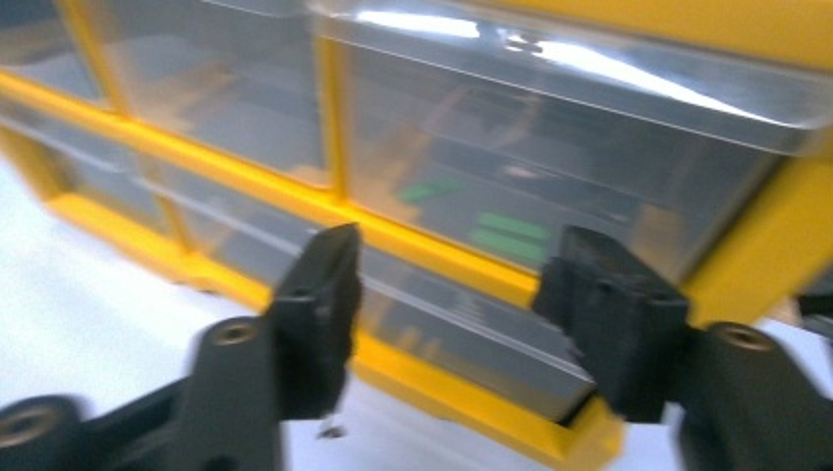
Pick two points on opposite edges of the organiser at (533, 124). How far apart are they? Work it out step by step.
Real size ~ 11.4 cm
Edge pixels: (345, 105), (757, 188)
Apparent size = sqrt((757 - 345)**2 + (188 - 105)**2) = 420 px
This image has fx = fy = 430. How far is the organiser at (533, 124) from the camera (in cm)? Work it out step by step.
Depth = focal length * real size / apparent size = 430 * 11.4 / 420 = 11.7 cm
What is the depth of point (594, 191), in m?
0.120
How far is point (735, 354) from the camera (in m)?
0.062
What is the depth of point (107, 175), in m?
0.261
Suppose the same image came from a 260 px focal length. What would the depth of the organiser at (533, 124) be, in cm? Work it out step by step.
Depth = focal length * real size / apparent size = 260 * 11.4 / 420 = 7.1 cm
